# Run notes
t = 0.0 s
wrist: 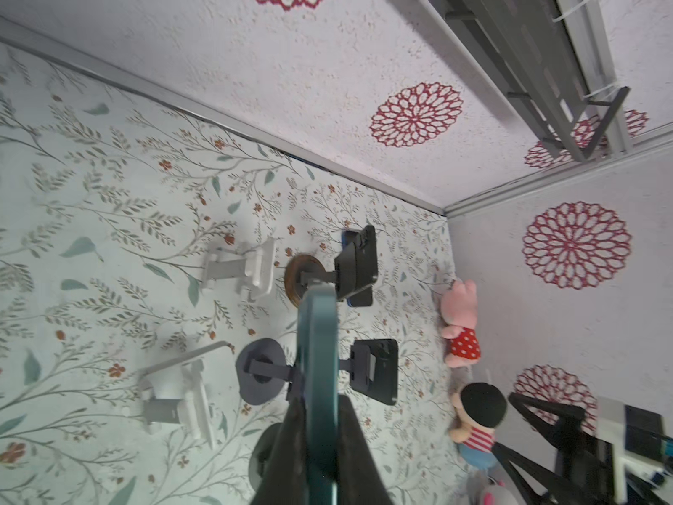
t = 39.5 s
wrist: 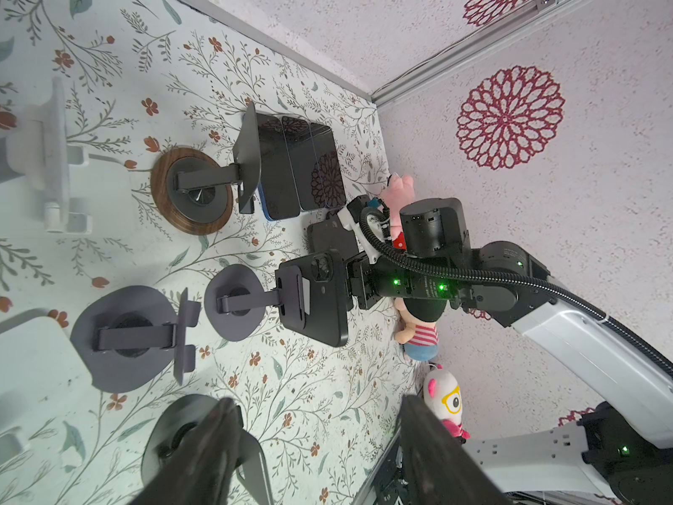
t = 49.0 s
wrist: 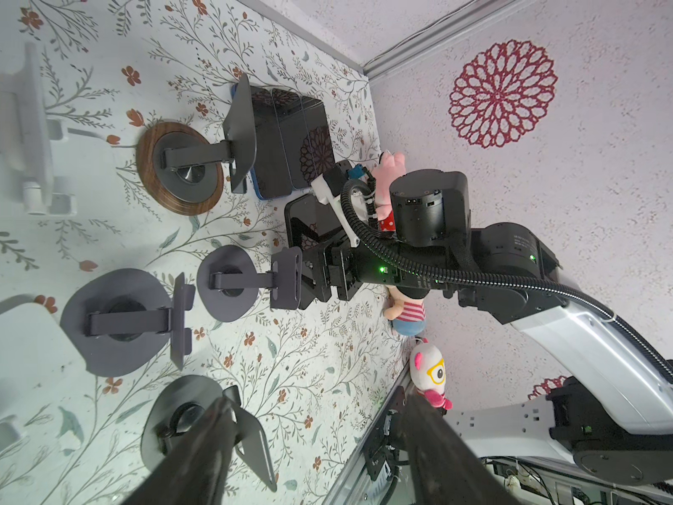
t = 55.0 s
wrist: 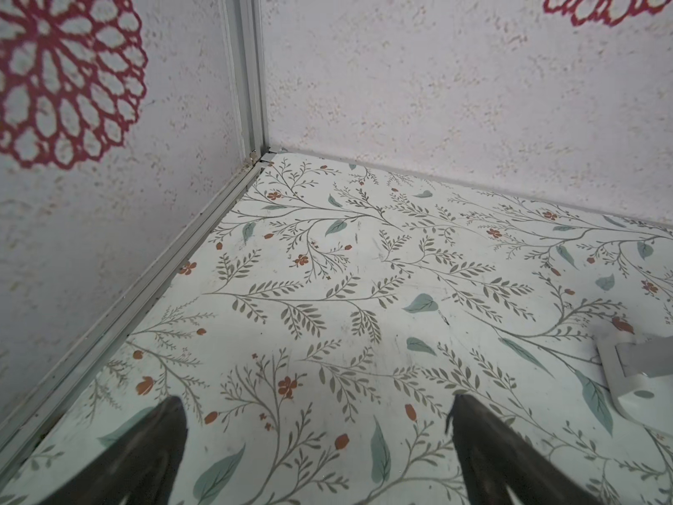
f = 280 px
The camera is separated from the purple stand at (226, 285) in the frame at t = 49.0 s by 0.308 m.
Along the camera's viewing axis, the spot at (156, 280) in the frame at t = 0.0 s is 0.344 m out.
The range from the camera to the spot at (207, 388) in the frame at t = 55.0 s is 0.191 m.
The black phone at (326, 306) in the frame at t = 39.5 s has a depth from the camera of 0.224 m.
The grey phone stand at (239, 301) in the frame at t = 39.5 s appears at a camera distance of 0.314 m.
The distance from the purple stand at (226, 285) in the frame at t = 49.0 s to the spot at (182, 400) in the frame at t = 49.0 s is 0.114 m.
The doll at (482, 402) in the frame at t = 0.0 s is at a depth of 0.684 m.
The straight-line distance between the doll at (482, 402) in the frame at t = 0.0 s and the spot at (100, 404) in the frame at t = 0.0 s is 0.734 m.
